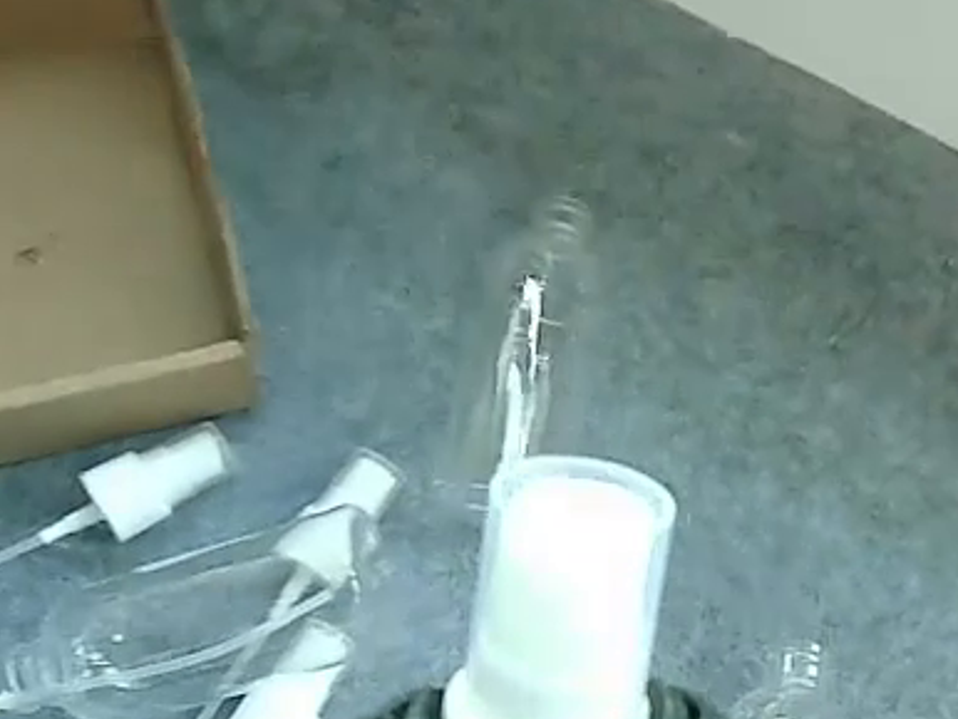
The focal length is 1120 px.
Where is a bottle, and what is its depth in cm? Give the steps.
Location: (514, 402)
Edges: (462, 342), (582, 364)
Size in pixels = sqrt((582 - 462)**2 + (364 - 342)**2) = 122 px
Actual size ~ 4.1 cm
Distance = focal length * actual size / size in pixels = 1120 * 4.1 / 122 = 37.6 cm
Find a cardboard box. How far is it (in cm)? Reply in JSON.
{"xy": [8, 278], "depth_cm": 35.2}
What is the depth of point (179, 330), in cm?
35.5
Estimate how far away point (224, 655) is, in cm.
33.1
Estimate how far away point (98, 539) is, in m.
0.336
